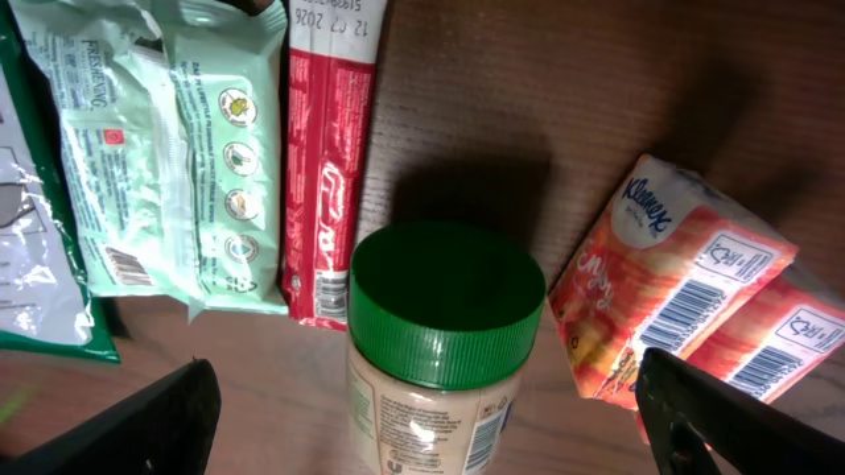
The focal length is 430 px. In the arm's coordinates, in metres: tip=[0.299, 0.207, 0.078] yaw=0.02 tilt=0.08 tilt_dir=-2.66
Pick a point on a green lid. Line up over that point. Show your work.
Green lid: pixel (446, 297)
Where the gripper would land: (426, 305)
Error right in the picture ≈ 0.006 m
Error up in the picture ≈ -0.001 m
Picture right, in the arm's axes = (cos(yaw), sin(yaw)) = (cos(0.02), sin(0.02)) = (1.000, 0.020)
Picture up, in the arm's axes = (-sin(yaw), cos(yaw)) = (-0.020, 1.000)
Move = error right × picture right + error up × picture up = 0.006 × (1.000, 0.020) + (-0.001) × (-0.020, 1.000) = (0.006, -0.001) m
Target = tip + move = (0.299, 0.207) + (0.006, -0.001) = (0.305, 0.206) m
Distance to move = √(0.006² + (-0.001)²) = 0.006 m
Lined up before the move (within 0.02 m)? 0.006 < 0.02, so yes
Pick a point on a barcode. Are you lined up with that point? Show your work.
Barcode: pixel (700, 297)
Where the gripper would land: (426, 305)
Error right in the picture ≈ 0.079 m
Error up in the picture ≈ 0.003 m
Picture right, in the arm's axes = (cos(yaw), sin(yaw)) = (cos(0.02), sin(0.02)) = (1.000, 0.020)
Picture up, in the arm's axes = (-sin(yaw), cos(yaw)) = (-0.020, 1.000)
Move = error right × picture right + error up × picture up = 0.079 × (1.000, 0.020) + 0.003 × (-0.020, 1.000) = (0.079, 0.005) m
Target = tip + move = (0.299, 0.207) + (0.079, 0.005) = (0.378, 0.212) m
Distance to move = √(0.079² + 0.005²) = 0.079 m
Lined up (within 0.02 m)? 0.079 ≥ 0.02, so no
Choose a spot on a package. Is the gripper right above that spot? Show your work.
Package: pixel (679, 255)
Where the gripper would land: (426, 305)
Error right in the picture ≈ 0.071 m
Error up in the picture ≈ 0.015 m
Picture right, in the arm's axes = (cos(yaw), sin(yaw)) = (cos(0.02), sin(0.02)) = (1.000, 0.020)
Picture up, in the arm's axes = (-sin(yaw), cos(yaw)) = (-0.020, 1.000)
Move = error right × picture right + error up × picture up = 0.071 × (1.000, 0.020) + 0.015 × (-0.020, 1.000) = (0.071, 0.016) m
Target = tip + move = (0.299, 0.207) + (0.071, 0.016) = (0.370, 0.223) m
Distance to move = √(0.071² + 0.016²) = 0.073 m
Lined up (within 0.02 m)? 0.073 ≥ 0.02, so no
